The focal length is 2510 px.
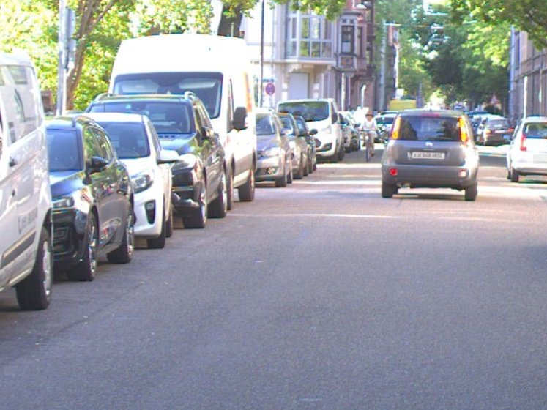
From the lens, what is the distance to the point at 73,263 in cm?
1957

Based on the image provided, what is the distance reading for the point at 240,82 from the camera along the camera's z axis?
3887cm

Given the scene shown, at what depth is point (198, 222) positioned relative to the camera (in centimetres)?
3240

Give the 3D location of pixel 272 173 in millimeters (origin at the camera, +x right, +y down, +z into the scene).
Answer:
(-19, -508, 40890)

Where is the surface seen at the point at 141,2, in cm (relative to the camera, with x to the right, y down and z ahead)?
(-304, -464, 5785)

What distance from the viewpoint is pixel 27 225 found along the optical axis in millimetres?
17217

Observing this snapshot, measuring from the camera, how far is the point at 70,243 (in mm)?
19688

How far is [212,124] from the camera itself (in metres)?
31.9

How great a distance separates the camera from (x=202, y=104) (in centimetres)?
3353

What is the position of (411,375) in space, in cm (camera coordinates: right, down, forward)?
(80, 99, 1464)

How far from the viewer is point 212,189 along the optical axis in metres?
31.8

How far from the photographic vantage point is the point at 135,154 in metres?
25.0
